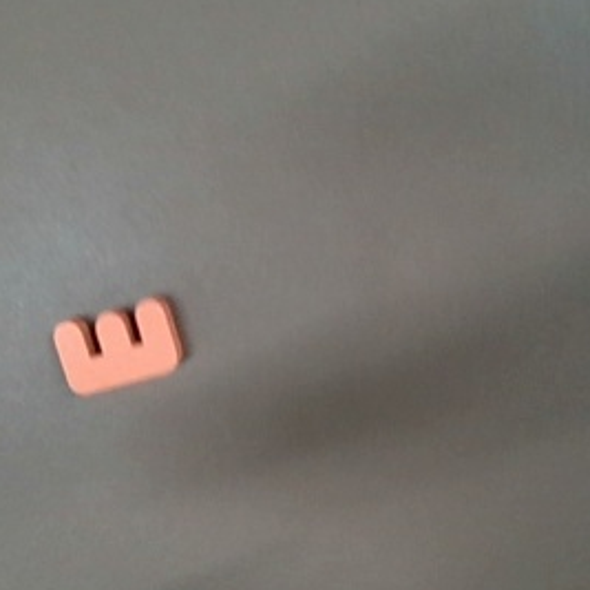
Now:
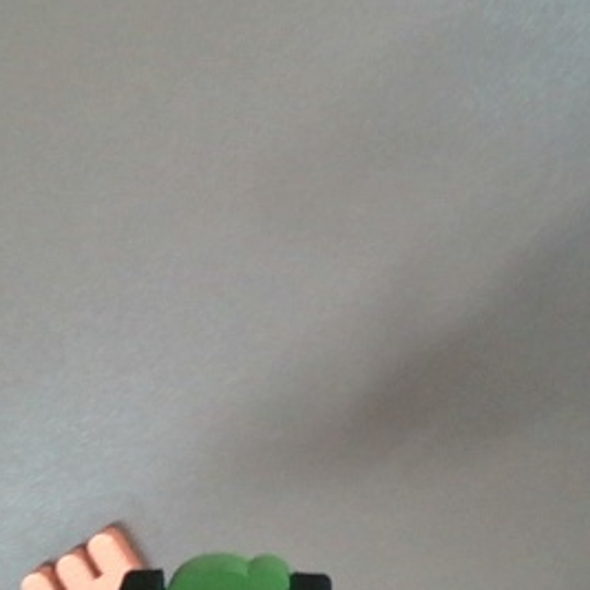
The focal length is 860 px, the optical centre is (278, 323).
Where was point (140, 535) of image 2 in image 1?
[188, 314]
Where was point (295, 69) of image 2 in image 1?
out of view
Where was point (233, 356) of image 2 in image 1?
[340, 155]
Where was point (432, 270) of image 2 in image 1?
[574, 124]
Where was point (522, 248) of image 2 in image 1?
out of view
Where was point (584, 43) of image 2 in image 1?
out of view
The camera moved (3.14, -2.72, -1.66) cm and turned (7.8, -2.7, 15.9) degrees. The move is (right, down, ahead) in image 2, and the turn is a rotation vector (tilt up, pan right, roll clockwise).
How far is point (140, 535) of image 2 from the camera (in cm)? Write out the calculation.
In image 1: (188, 314)
Lens distortion: small
With the camera's turn undone = (188, 314) rotated by (-7.8, 2.7, -15.9) degrees = (245, 450)
Disparity in x = 245 - 140 = 105 px
Pixels from centre = 245 - 278 = -33 px
Depth = (focal length · move right - pixels from centre · move ahead) / disparity = (860 · 3.14 - (-33) · (-1.66)) / 105 = (2700.4 - 54.78) / 105 = 2645.62 / 105 = 25.2 cm
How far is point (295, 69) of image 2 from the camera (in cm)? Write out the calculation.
In image 1: out of view, so can't triangulate
Depth ≈ 24.3 cm
